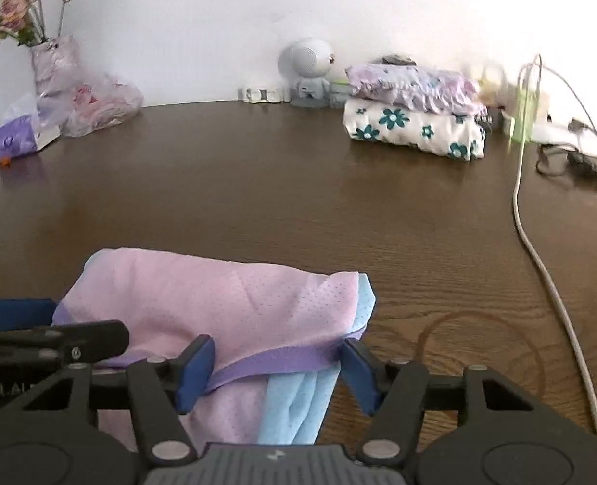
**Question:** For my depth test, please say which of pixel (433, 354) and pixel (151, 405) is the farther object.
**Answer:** pixel (433, 354)

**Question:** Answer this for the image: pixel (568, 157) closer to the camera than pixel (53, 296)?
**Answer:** no

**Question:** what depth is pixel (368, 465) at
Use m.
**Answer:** approximately 0.05m

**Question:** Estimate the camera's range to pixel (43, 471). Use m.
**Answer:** approximately 0.04m

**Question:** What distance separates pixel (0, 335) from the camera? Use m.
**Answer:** approximately 0.09m

